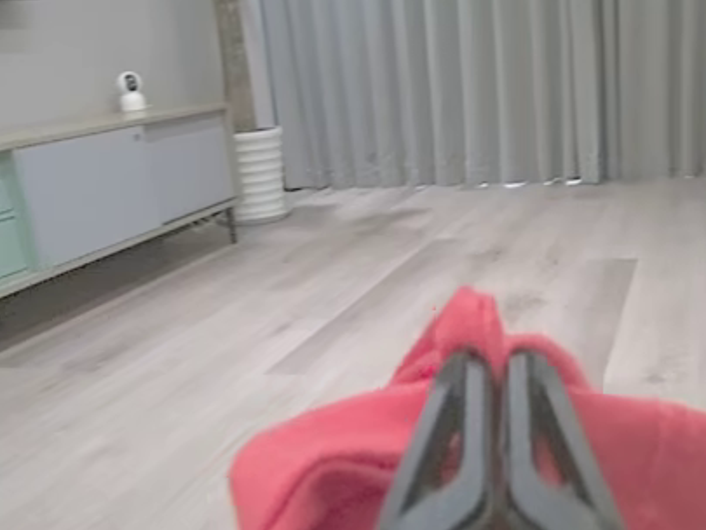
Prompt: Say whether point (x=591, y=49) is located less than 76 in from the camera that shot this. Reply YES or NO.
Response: NO

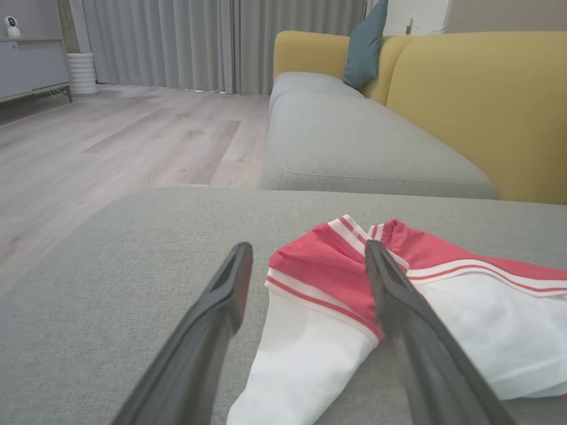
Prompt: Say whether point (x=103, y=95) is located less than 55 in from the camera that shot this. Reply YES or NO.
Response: NO

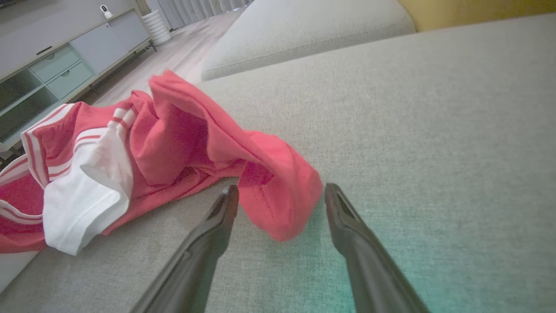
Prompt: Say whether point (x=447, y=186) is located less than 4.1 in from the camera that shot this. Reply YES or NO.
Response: NO

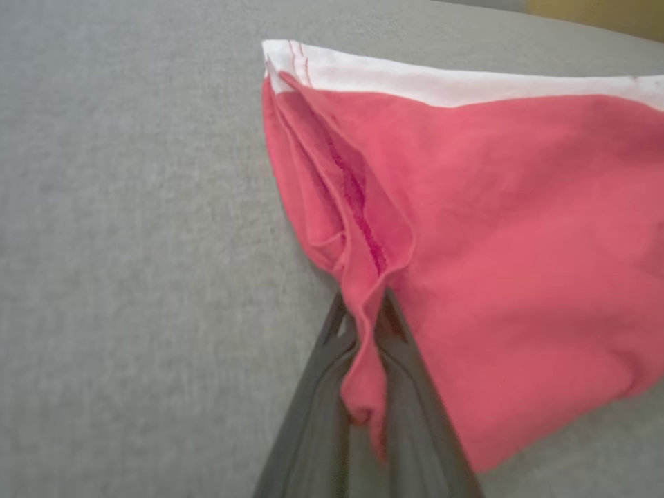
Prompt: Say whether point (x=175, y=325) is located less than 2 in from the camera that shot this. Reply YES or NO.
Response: NO

